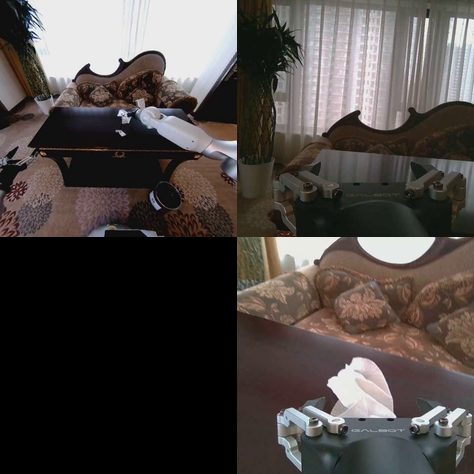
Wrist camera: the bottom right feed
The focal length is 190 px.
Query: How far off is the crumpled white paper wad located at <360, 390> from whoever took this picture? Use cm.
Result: 25.1 centimetres
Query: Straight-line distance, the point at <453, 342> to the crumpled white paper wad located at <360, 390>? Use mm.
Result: 937 millimetres
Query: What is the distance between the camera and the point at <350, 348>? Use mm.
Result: 374 millimetres
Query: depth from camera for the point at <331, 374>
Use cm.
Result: 31.5 centimetres
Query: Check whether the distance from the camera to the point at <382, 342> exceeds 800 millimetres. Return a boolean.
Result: true
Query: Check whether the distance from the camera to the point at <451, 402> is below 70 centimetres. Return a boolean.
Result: true
